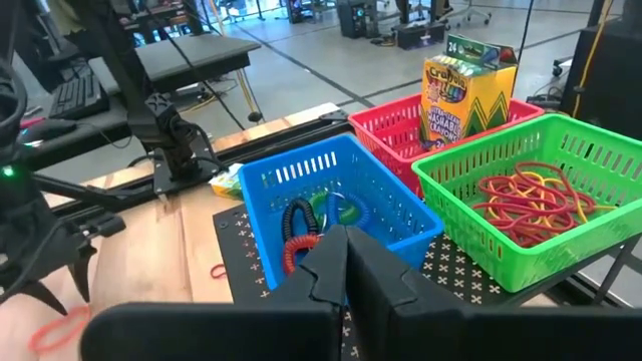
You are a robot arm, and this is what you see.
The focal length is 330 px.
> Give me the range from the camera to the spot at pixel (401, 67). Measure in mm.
The spot at pixel (401, 67) sits about 3597 millimetres away.
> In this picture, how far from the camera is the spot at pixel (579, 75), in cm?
About 191.7 centimetres.
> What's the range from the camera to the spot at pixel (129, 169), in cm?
The depth is 74.3 centimetres.
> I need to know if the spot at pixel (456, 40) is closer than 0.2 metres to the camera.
No
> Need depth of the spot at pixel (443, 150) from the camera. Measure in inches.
It's roughly 10.5 inches from the lens.
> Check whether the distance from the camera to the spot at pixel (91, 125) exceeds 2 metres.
No
